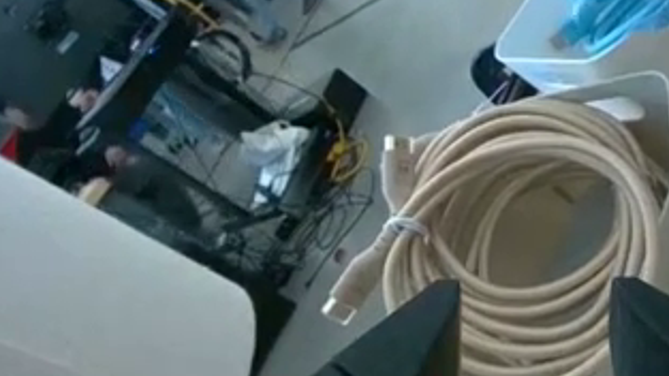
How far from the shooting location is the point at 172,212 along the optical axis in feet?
11.01

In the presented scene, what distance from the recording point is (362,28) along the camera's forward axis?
13.700 feet

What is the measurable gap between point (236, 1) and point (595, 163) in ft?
15.98

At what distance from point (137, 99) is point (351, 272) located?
292.3 cm

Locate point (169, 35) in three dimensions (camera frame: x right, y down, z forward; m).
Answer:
(-0.694, -0.665, 3.182)

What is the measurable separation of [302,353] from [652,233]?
92.51 inches

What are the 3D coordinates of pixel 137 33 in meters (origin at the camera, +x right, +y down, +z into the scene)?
(-0.837, -0.679, 3.227)

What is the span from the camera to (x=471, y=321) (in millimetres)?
345

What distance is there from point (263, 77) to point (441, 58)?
1.26m

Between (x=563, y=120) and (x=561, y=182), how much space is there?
0.06m

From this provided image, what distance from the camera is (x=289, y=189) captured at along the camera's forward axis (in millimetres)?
3176

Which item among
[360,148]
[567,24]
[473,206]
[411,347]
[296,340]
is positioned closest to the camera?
[411,347]

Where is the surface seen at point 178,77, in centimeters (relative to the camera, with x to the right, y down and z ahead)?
(-75.0, -54.8, 363.2)

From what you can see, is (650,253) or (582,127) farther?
(582,127)

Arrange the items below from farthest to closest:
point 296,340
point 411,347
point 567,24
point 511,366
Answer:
point 296,340 → point 567,24 → point 511,366 → point 411,347

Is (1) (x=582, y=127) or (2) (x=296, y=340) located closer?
(1) (x=582, y=127)

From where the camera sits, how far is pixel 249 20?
16.588ft

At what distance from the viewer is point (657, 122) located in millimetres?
339

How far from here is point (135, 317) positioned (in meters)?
0.26

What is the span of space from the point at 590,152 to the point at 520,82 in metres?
0.24

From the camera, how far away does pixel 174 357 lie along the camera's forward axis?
26.6 centimetres

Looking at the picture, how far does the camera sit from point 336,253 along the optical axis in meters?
2.75

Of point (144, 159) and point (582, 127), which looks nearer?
point (582, 127)
